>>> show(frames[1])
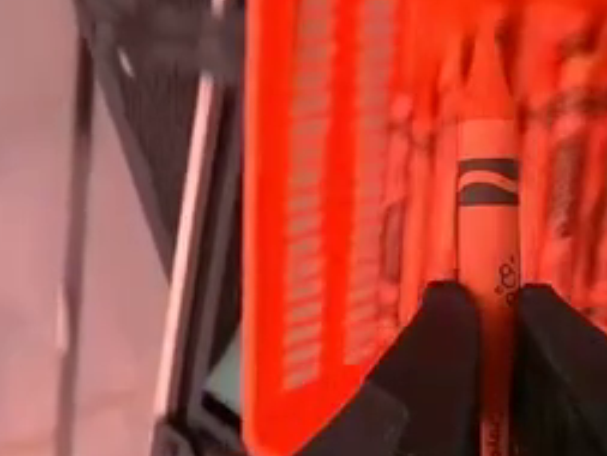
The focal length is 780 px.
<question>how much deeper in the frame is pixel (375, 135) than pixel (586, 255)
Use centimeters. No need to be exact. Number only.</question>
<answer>5</answer>
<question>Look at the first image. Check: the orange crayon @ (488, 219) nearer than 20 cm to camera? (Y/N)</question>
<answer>Y.</answer>
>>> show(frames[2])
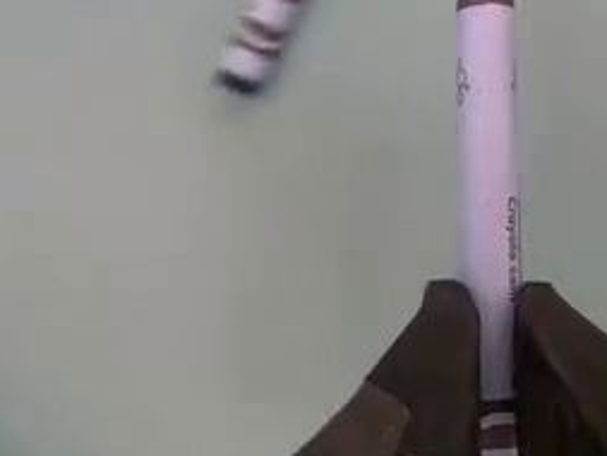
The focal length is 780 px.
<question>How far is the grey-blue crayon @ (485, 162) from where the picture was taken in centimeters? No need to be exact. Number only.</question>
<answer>10</answer>
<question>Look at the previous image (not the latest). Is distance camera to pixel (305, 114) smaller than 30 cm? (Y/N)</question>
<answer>Y.</answer>
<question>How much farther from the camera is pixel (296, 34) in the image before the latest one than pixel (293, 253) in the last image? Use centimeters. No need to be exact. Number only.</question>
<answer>5</answer>
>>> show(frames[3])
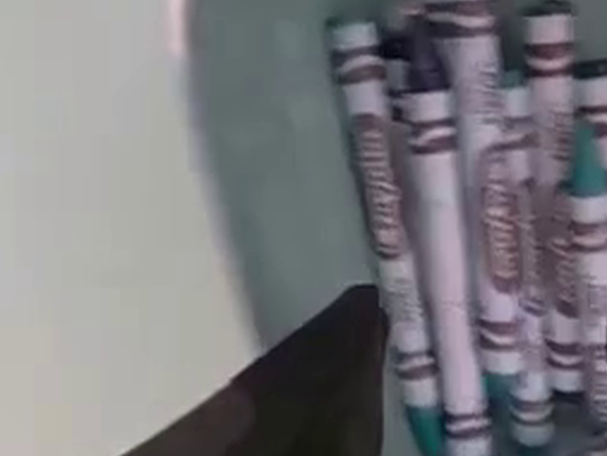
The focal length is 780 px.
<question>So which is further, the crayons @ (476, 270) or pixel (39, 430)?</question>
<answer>pixel (39, 430)</answer>
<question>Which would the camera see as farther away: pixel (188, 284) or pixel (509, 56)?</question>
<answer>pixel (188, 284)</answer>
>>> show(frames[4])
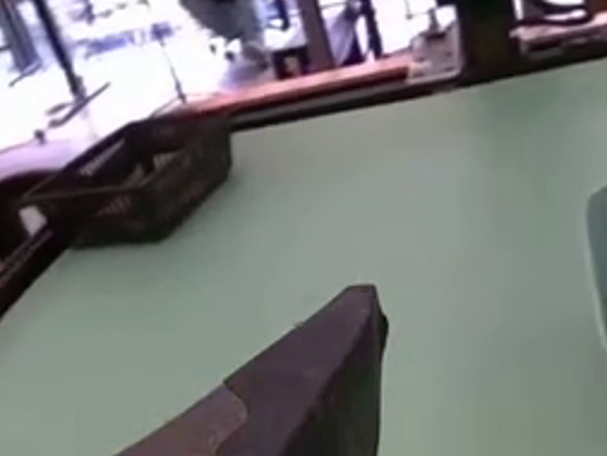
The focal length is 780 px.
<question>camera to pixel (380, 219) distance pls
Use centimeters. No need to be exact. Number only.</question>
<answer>54</answer>
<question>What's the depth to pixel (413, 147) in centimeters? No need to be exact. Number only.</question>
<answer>64</answer>
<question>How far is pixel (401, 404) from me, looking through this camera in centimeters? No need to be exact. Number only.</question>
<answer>36</answer>
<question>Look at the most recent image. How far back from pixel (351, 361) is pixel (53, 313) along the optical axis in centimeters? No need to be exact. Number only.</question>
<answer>47</answer>
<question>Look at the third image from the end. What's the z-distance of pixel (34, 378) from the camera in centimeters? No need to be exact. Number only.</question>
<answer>17</answer>
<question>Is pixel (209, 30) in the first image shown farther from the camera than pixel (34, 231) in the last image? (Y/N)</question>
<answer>N.</answer>
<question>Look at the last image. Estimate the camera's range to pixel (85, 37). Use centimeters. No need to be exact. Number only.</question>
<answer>371</answer>
